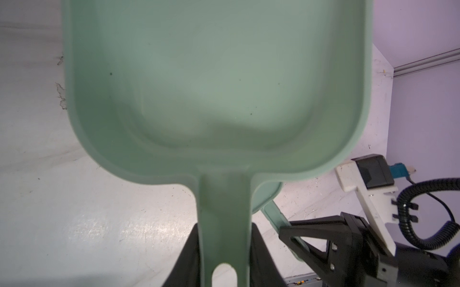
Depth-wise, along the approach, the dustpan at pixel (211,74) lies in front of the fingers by 4 cm.
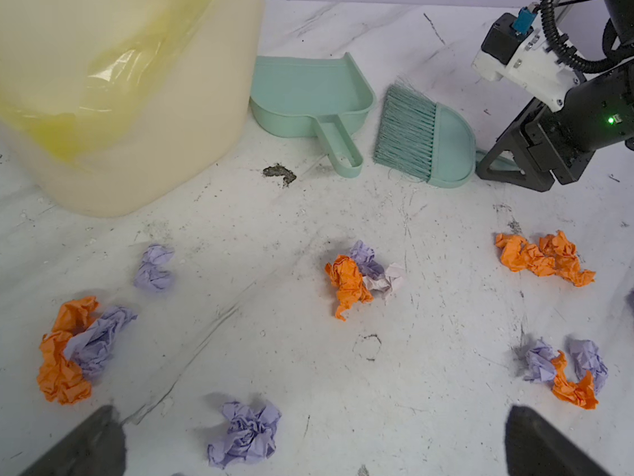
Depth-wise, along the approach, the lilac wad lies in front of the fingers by 10 cm.
